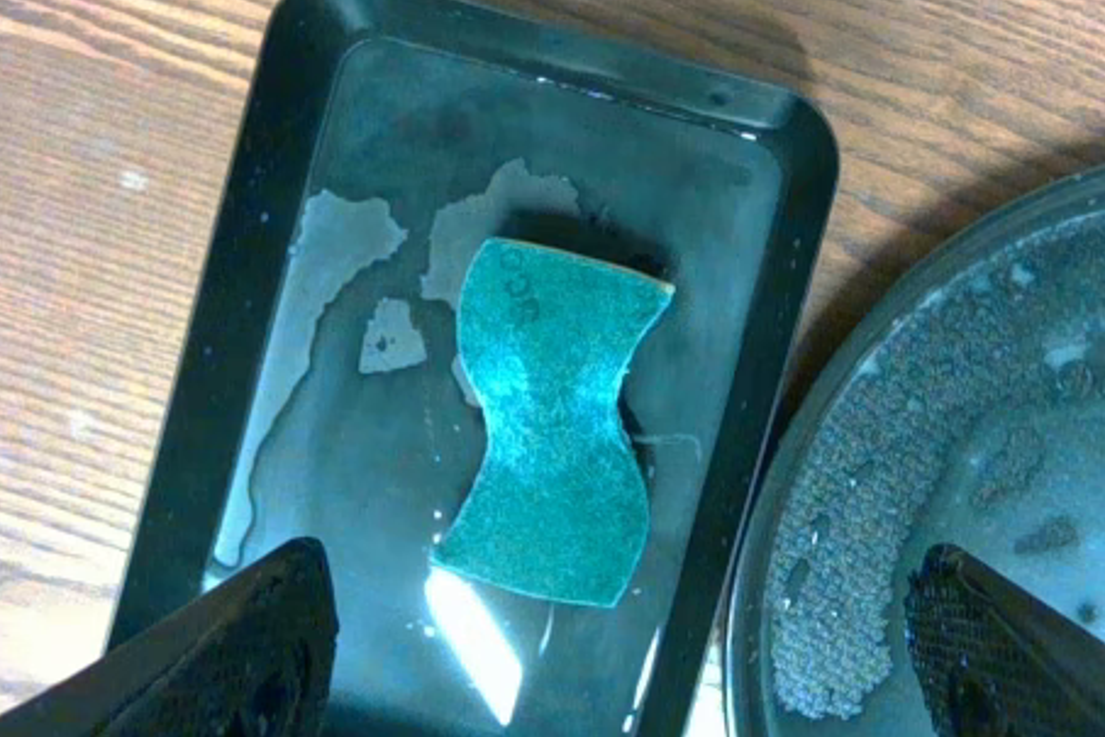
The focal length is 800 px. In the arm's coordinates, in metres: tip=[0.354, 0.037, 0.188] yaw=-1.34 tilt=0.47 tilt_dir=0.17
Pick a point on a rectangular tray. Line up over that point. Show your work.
Rectangular tray: at (457, 123)
Going straight down, the gripper lands at: (601, 411)
Gap right in the image ≈ -0.055 m
Gap up in the image ≈ 0.101 m
Image right, in the arm's axes = (cos(yaw), sin(yaw)) = (cos(-1.34), sin(-1.34)) = (0.229, -0.973)
Image up, in the arm's axes = (-sin(yaw), cos(yaw)) = (0.973, 0.229)
Move = gap right × image right + gap up × image up = -0.055 × (0.229, -0.973) + 0.101 × (0.973, 0.229) = (0.086, 0.077) m
Goal = tip + move = (0.354, 0.037) + (0.086, 0.077) = (0.440, 0.114) m
Distance to move = √(0.086² + 0.077²) = 0.115 m
Lined up already (within 0.02 m)? 0.115 ≥ 0.02, so no
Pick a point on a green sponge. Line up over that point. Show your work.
Green sponge: at (550, 530)
Going straight down, the gripper lands at: (601, 411)
Gap right in the image ≈ -0.018 m
Gap up in the image ≈ -0.040 m
Image right, in the arm's axes = (cos(yaw), sin(yaw)) = (cos(-1.34), sin(-1.34)) = (0.229, -0.973)
Image up, in the arm's axes = (-sin(yaw), cos(yaw)) = (0.973, 0.229)
Move = gap right × image right + gap up × image up = -0.018 × (0.229, -0.973) + (-0.040) × (0.973, 0.229) = (-0.043, 0.008) m
Goal = tip + move = (0.354, 0.037) + (-0.043, 0.008) = (0.311, 0.045) m
Distance to move = √((-0.043)² + 0.008²) = 0.044 m
Lined up already (within 0.02 m)? 0.044 ≥ 0.02, so no
